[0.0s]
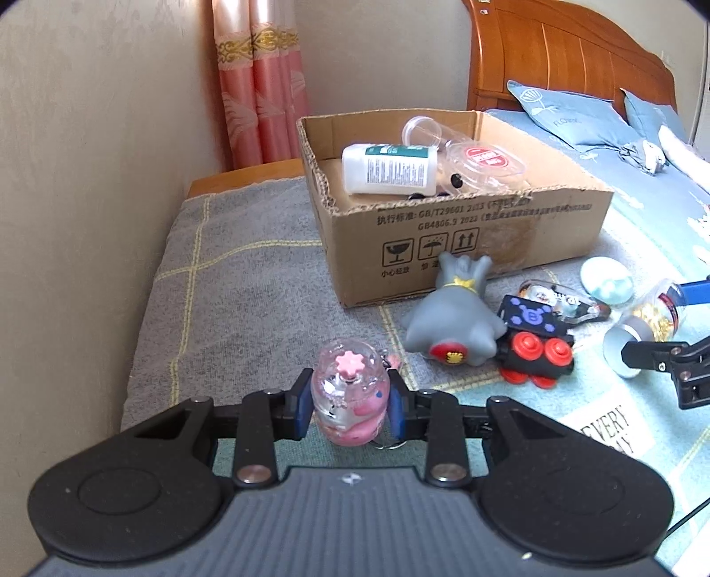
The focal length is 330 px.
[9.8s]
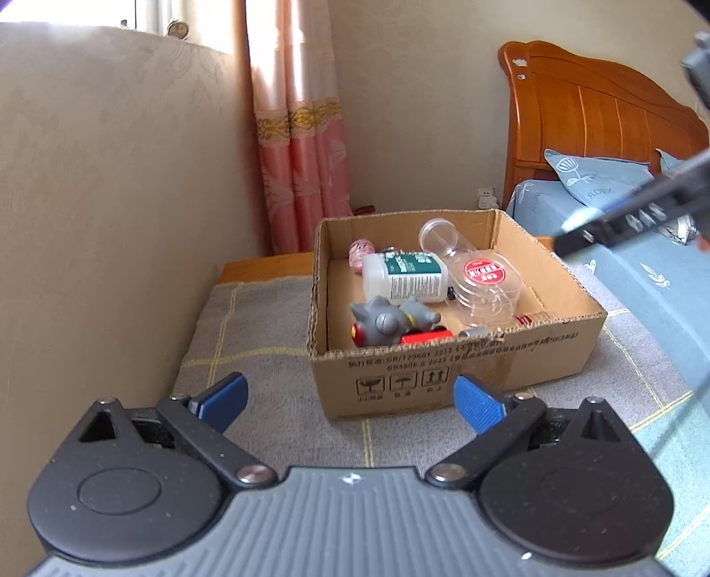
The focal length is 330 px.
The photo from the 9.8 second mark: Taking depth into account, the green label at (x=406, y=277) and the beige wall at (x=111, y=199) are 28.3 centimeters apart.
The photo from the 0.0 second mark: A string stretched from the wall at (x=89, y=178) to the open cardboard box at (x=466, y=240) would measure 27.5 centimeters.
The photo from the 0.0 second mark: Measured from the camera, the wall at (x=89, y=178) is 17.3 centimeters away.
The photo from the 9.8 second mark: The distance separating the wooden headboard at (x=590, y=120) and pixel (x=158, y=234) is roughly 157.9 centimeters.
